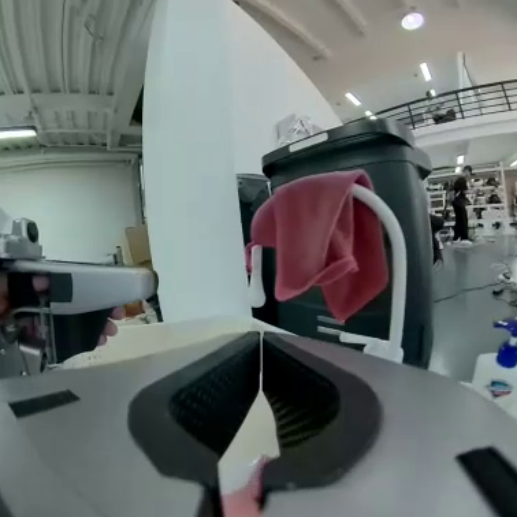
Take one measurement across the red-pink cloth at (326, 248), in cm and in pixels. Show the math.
Real size ≈ 13.3 cm
Endpoints: (276, 260), (381, 236)
Size in the image = √((381 - 276)² + (260 - 236)²) = 108 px
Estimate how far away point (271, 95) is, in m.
2.060
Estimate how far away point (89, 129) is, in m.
2.326
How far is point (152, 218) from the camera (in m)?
0.616
